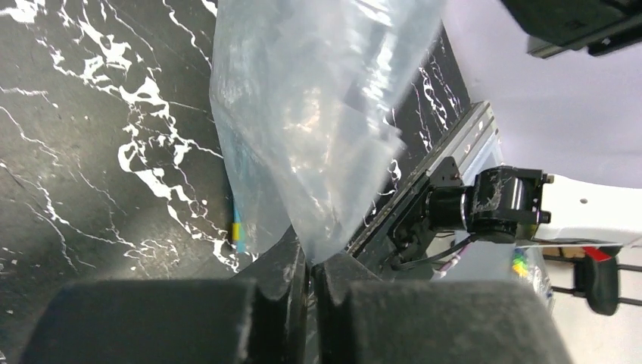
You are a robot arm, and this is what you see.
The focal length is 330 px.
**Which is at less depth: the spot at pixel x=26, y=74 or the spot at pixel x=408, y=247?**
The spot at pixel x=26, y=74.

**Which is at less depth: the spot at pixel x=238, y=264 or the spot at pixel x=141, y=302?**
The spot at pixel x=141, y=302.

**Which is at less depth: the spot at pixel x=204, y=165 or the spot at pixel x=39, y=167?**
The spot at pixel x=39, y=167.

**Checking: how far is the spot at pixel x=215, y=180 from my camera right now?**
28.2 centimeters.

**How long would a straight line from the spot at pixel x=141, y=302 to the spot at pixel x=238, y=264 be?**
26.9 centimeters.

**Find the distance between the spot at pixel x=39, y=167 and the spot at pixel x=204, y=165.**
10.8 centimeters.

